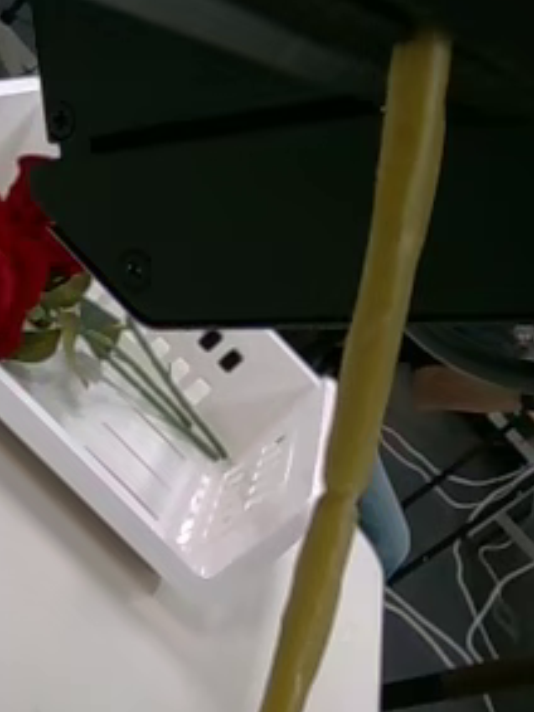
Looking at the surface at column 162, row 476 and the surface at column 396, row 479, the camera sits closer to the surface at column 162, row 476.
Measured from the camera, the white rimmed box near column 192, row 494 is 0.76 m away.
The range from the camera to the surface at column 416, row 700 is 1.45 m.
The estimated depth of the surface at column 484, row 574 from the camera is 3.96 m.
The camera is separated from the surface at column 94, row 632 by 0.57 m.
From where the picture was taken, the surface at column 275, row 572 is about 0.81 m away.
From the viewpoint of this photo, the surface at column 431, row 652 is 3.15 m away.
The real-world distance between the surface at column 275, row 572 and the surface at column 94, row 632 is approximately 0.26 m.
